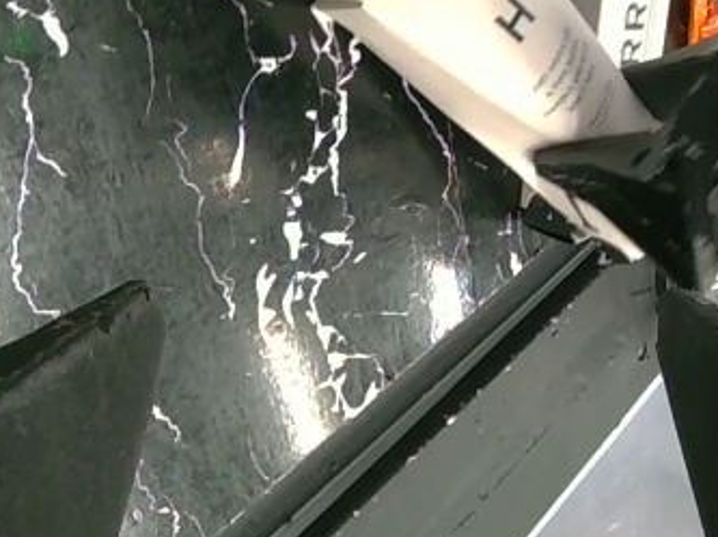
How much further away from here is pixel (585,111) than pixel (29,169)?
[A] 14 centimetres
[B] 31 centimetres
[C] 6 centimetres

C

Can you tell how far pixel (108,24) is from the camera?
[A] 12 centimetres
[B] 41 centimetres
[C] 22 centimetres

C

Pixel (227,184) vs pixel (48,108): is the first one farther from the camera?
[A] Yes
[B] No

A

